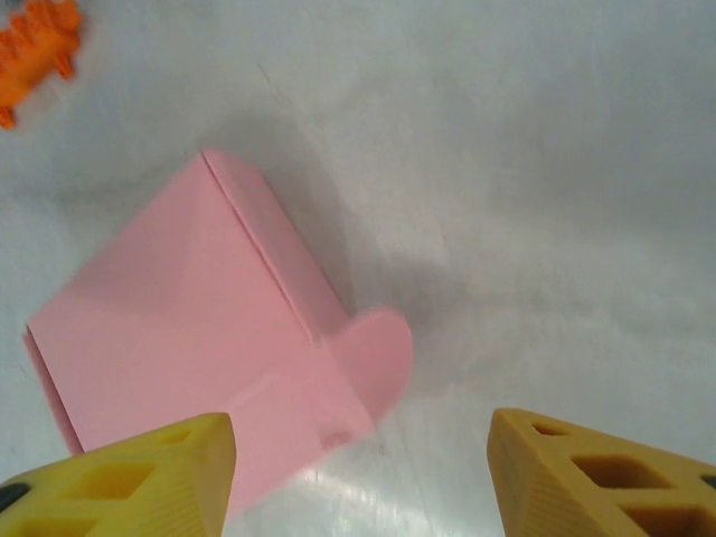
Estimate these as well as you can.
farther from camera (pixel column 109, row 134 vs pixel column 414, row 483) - Pixel column 109, row 134
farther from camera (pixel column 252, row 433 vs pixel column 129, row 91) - Pixel column 129, row 91
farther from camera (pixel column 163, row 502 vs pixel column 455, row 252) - Pixel column 455, row 252
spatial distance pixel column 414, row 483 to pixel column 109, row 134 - 27 centimetres
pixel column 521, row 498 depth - 8 centimetres
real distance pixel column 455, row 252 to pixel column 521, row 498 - 13 centimetres
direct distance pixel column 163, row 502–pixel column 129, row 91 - 28 centimetres
